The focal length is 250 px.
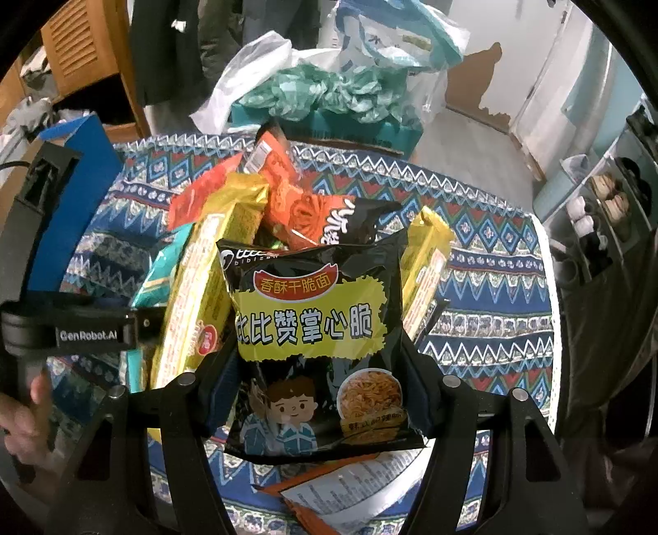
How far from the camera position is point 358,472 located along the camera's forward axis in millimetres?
112

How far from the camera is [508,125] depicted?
114.1 centimetres

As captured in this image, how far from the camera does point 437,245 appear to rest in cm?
19.3

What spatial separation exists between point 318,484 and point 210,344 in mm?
110

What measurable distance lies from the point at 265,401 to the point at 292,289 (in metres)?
0.043

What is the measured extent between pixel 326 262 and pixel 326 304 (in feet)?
0.052

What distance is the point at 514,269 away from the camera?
24.2 cm

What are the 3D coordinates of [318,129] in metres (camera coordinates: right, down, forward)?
(0.000, -0.236, 0.393)

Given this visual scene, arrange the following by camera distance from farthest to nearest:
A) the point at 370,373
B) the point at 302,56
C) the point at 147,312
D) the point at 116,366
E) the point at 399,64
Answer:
the point at 302,56
the point at 399,64
the point at 116,366
the point at 147,312
the point at 370,373

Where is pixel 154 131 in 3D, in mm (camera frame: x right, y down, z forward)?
(-487, -399, 562)

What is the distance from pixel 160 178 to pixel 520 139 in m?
1.864

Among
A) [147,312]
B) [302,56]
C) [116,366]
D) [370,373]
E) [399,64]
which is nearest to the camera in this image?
[370,373]

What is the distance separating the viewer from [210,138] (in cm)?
28.3

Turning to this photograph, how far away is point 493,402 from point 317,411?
0.063 meters

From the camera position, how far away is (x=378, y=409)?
0.080 meters

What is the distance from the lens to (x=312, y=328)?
89 mm

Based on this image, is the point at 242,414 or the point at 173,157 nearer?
the point at 242,414

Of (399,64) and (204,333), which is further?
(399,64)

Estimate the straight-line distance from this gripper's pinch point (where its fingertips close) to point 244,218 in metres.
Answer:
0.094

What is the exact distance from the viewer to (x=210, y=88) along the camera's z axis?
399 millimetres

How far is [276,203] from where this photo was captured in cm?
18.4

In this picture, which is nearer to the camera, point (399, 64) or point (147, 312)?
point (147, 312)

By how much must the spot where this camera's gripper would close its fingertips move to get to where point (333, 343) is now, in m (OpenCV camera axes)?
(0.004, -0.009, -0.042)

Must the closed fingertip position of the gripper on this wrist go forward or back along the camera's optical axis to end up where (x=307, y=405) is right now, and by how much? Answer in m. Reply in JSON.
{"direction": "back", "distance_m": 0.048}

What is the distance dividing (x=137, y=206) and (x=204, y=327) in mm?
204

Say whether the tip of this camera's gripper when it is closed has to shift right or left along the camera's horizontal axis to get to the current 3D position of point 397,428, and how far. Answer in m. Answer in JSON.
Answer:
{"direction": "right", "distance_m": 0.028}

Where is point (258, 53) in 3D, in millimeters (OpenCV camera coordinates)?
(-110, -391, 335)
